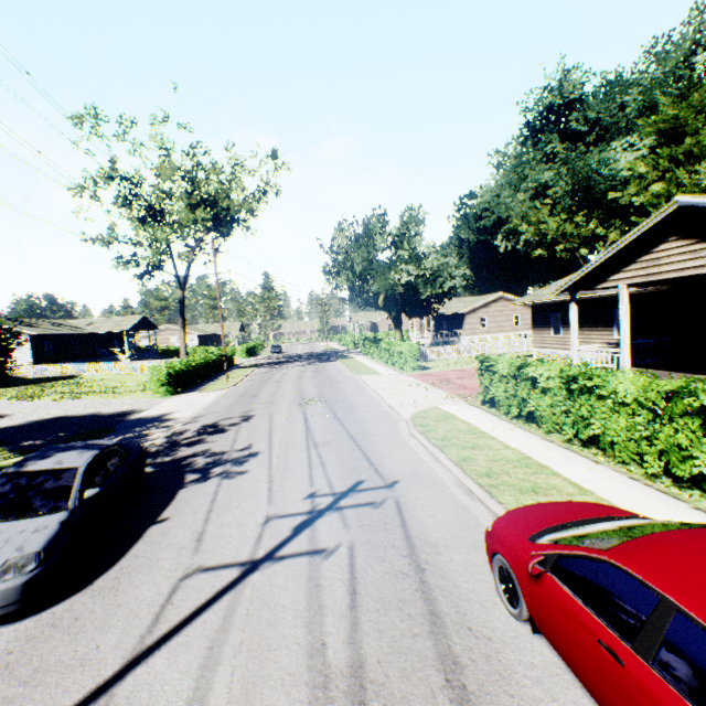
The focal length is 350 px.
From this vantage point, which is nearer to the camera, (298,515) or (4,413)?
(298,515)

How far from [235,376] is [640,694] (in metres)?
31.4

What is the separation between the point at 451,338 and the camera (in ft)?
160

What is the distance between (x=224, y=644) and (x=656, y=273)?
15.1 metres

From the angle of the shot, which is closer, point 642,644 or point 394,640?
point 642,644

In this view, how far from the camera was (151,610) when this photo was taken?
4957mm

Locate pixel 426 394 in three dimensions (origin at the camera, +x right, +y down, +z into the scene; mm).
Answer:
(3685, 2078, 17734)

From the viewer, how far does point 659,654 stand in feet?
8.47

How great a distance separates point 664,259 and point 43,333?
5128cm

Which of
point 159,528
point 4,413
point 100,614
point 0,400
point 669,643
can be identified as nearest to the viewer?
point 669,643

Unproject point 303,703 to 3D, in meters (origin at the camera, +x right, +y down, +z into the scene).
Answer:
(-0.50, 3.54, 3.56)

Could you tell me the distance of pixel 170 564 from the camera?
19.5 feet

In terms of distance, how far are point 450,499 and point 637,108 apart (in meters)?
59.6

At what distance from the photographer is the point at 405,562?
555 centimetres

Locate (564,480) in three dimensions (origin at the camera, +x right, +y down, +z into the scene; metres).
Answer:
(4.53, 2.73, 7.57)

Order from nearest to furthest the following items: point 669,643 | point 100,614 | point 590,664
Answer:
point 669,643 → point 590,664 → point 100,614

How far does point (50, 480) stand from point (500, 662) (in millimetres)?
7551

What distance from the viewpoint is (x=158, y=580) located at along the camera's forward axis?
556cm

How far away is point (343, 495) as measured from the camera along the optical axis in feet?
25.8

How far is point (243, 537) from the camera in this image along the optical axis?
21.5 feet

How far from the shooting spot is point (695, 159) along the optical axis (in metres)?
36.5

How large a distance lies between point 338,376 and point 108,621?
73.2 ft

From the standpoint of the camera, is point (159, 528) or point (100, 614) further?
point (159, 528)
